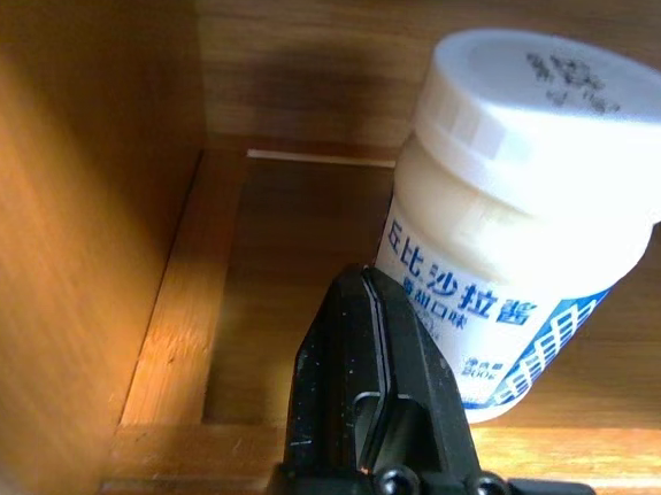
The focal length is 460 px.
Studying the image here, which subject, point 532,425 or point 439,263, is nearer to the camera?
point 439,263

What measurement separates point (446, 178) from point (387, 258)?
0.03 m

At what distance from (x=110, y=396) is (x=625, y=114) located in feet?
0.42

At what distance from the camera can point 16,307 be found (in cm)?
7.8

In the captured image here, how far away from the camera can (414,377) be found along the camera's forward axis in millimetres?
72

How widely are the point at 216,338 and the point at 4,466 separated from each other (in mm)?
80

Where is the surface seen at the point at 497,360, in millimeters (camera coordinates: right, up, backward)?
(40, -27, -108)

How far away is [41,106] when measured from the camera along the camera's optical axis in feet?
0.28

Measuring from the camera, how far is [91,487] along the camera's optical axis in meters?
0.11

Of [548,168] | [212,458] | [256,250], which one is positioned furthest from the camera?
[256,250]

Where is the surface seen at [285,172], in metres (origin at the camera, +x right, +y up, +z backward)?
(-0.023, 0.039, -0.238)

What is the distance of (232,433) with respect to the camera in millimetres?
124

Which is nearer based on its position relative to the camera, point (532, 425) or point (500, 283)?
point (500, 283)

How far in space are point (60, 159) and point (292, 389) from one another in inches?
2.56

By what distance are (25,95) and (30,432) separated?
0.06 meters

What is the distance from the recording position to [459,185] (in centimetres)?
8.4

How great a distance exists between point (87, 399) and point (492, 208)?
97 mm

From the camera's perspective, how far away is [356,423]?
2.67 inches

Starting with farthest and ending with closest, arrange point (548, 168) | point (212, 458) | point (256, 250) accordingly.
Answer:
point (256, 250) > point (212, 458) > point (548, 168)

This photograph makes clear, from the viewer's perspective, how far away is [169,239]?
17.6cm

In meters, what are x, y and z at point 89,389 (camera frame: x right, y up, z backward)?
(-0.055, -0.033, -0.103)

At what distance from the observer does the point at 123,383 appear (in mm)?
127
